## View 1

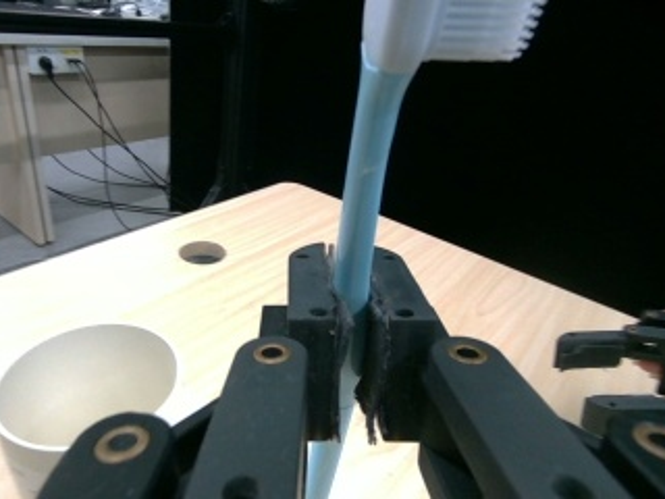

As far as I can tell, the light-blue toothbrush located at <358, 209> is 8 cm from the camera.
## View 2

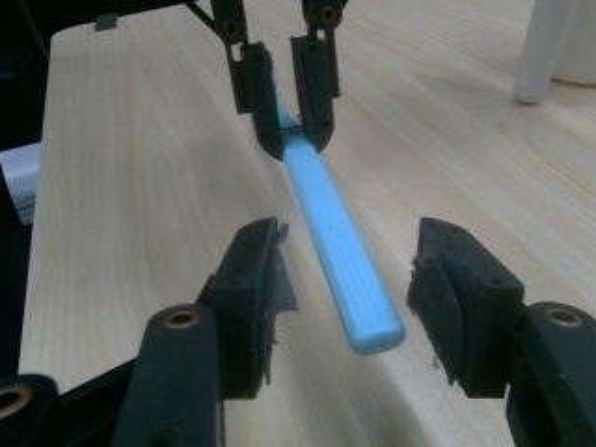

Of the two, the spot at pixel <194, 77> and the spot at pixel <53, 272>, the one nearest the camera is the spot at pixel <53, 272>.
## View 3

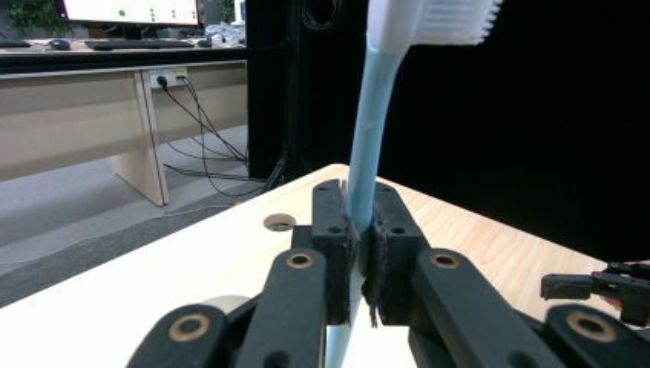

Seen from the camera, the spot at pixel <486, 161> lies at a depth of 103 cm.
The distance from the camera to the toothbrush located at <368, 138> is 8 cm.
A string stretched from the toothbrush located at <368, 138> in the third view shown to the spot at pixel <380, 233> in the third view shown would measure 2 cm.
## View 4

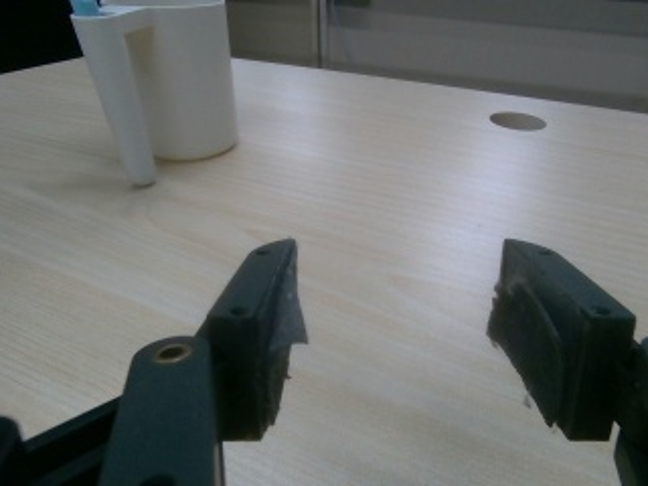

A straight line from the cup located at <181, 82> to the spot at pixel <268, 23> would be 150 cm long.
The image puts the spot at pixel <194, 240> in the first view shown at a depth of 50 cm.
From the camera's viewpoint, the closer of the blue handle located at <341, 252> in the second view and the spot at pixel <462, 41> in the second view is the blue handle located at <341, 252> in the second view.
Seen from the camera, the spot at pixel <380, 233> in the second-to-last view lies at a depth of 8 cm.
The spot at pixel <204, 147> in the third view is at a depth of 217 cm.
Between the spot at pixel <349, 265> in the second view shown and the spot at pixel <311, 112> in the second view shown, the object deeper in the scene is the spot at pixel <311, 112> in the second view shown.
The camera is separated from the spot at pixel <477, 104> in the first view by 103 cm.
